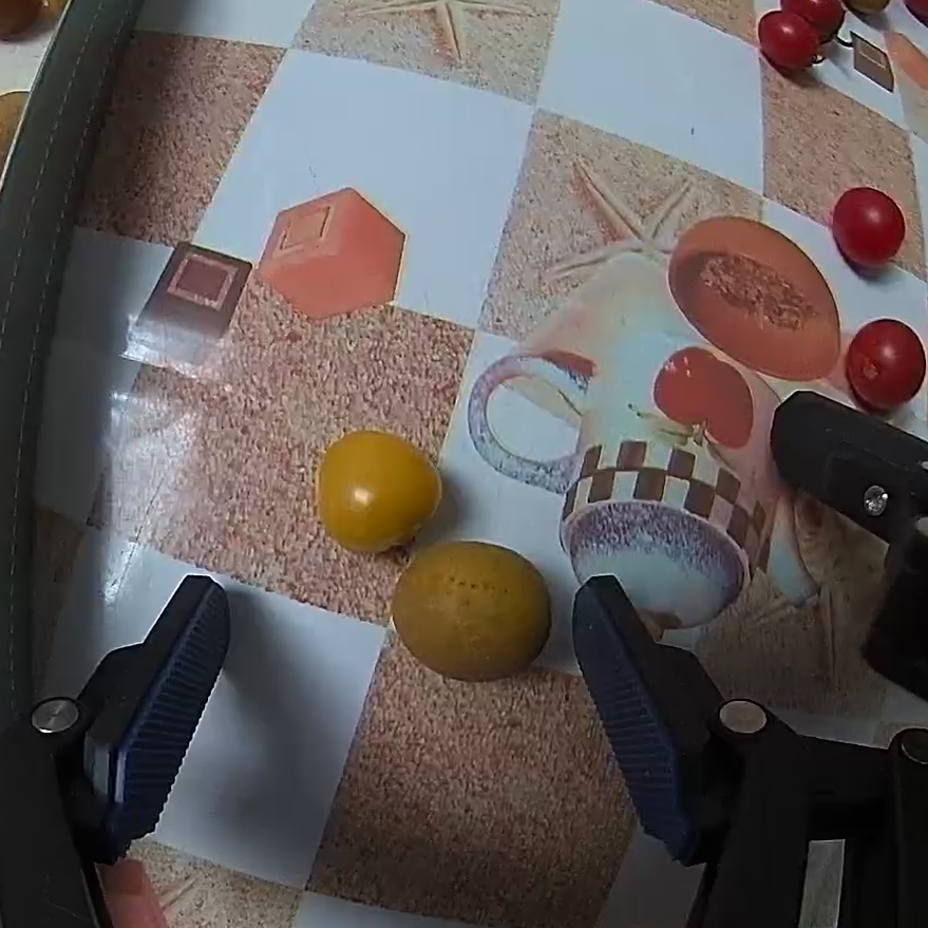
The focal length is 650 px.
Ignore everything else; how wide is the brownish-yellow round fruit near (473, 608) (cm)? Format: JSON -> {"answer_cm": 2.8}
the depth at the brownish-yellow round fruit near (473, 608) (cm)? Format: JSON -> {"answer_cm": 10.4}
